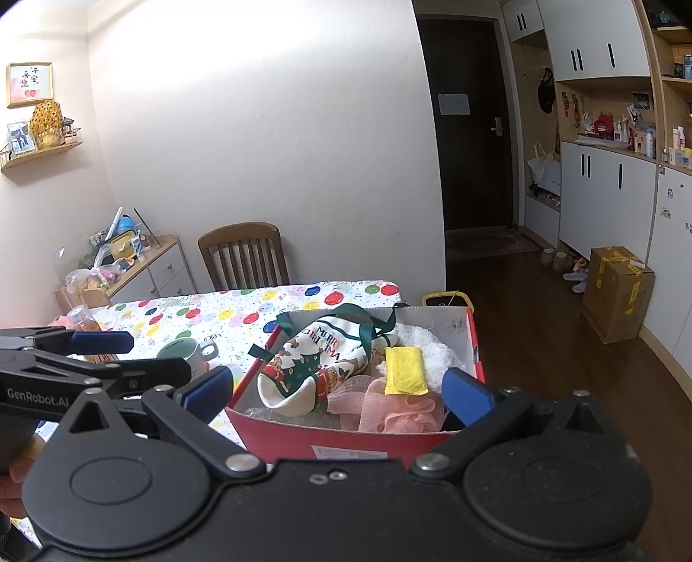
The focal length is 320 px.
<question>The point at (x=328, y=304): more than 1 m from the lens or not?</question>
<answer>no</answer>
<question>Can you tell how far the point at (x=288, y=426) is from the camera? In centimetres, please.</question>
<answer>approx. 28.5 cm</answer>
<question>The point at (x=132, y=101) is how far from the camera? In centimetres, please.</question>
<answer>approx. 110.1 cm</answer>
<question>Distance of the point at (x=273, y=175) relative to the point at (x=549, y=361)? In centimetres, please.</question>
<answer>approx. 152.9 cm</answer>
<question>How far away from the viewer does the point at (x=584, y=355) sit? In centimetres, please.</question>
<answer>approx. 124.8 cm</answer>
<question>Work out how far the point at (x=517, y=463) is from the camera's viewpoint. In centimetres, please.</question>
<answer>approx. 5.5 cm</answer>
